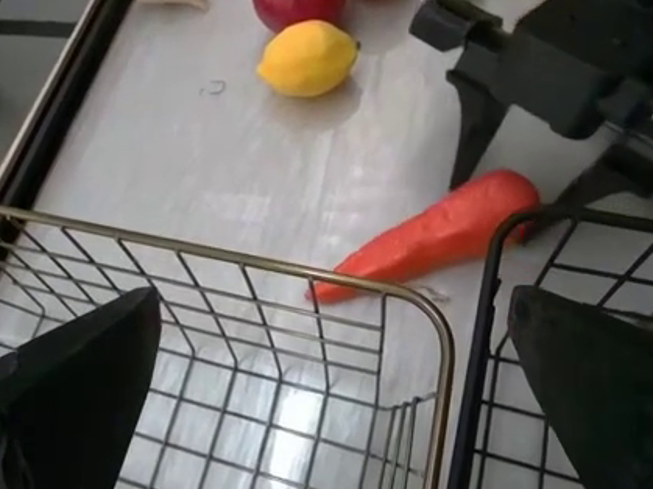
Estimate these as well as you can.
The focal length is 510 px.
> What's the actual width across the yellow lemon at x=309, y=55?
The real-world width of the yellow lemon at x=309, y=55 is close to 5.8 cm.
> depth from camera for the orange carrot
Seen from the camera, the orange carrot lies at a depth of 28.8 cm.
